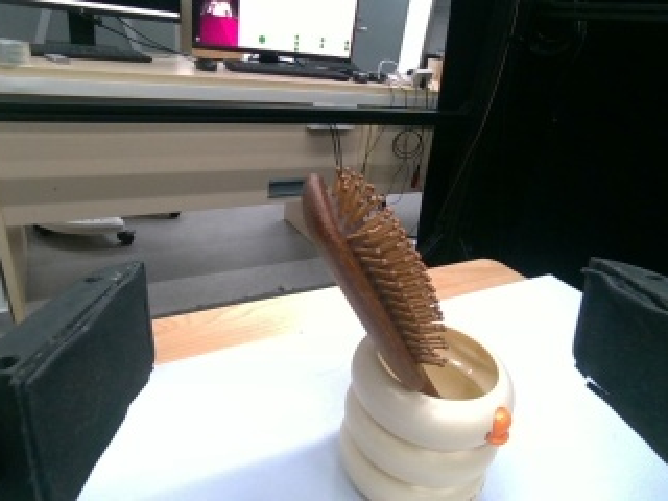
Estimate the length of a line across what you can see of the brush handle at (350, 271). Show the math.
Physical size: about 12.4 cm
Edges: (305, 186), (413, 388)
Size in the image = sqrt((413 - 305)^2 + (388 - 186)^2) = 229 px
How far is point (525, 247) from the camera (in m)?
1.57
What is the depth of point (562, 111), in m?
1.40
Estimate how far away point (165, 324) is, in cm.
47.7
